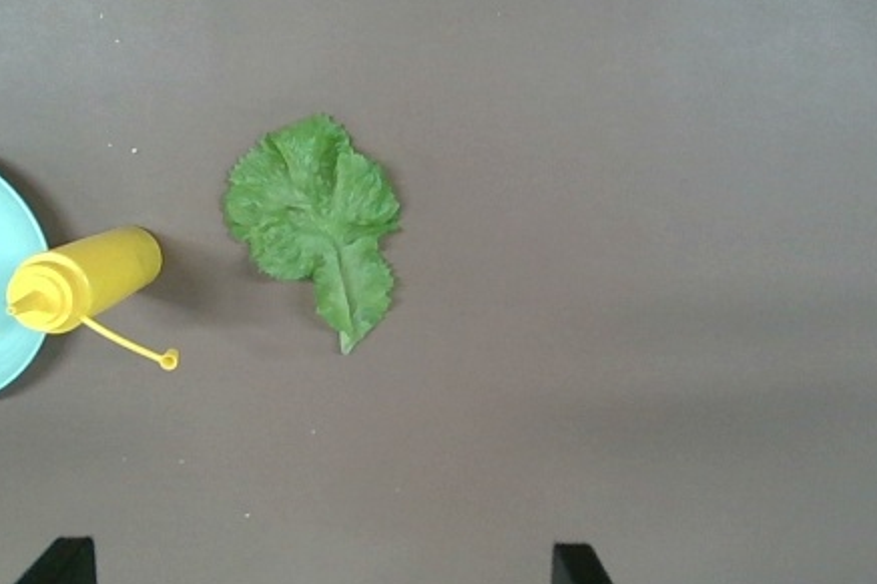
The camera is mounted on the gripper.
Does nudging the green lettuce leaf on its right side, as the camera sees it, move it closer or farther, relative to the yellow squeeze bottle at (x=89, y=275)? closer
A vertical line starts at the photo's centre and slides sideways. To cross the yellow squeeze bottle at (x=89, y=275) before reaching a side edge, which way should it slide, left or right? left
